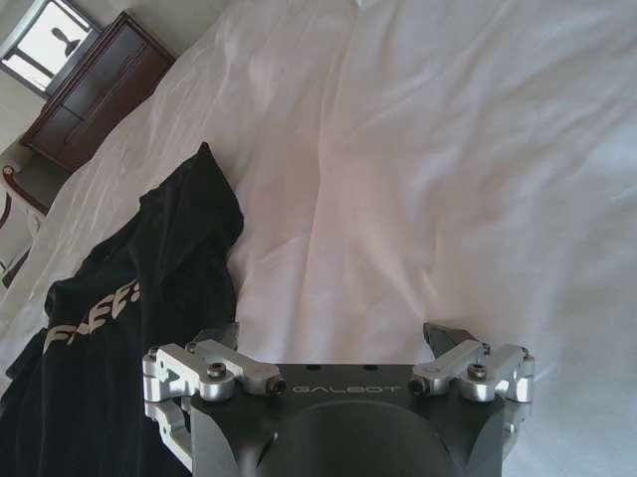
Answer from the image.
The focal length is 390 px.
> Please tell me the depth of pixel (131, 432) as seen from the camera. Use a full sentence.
Relative to the camera, pixel (131, 432) sits at a depth of 33.9 centimeters.
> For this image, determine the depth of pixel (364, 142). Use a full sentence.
Pixel (364, 142) appears at a camera distance of 32.2 centimeters.
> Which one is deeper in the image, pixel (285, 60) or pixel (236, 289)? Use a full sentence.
Comparing pixel (285, 60) and pixel (236, 289), the more distant object is pixel (285, 60).
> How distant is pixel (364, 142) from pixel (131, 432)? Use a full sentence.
In the real scene, pixel (131, 432) and pixel (364, 142) are separated by 32.2 centimeters, point to point.
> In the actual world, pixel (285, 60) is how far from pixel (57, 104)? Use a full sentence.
Pixel (285, 60) and pixel (57, 104) are 270.7 centimeters apart.
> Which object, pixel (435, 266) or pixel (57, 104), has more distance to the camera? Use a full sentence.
Of the two, pixel (435, 266) and pixel (57, 104), the farther is pixel (57, 104).
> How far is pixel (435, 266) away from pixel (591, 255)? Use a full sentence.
The Euclidean distance from pixel (435, 266) to pixel (591, 255) measures 7.7 centimeters.
